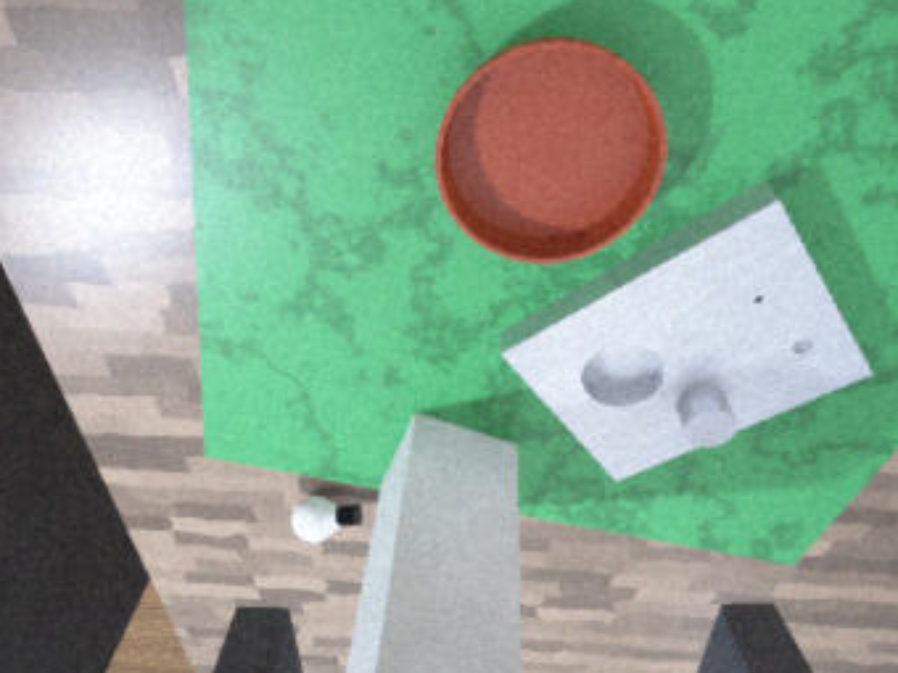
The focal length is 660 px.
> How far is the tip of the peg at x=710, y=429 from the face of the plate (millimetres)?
19
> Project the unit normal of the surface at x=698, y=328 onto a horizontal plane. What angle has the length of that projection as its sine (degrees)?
0
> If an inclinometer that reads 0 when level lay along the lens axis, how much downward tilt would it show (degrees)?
54
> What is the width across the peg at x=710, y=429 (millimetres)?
25
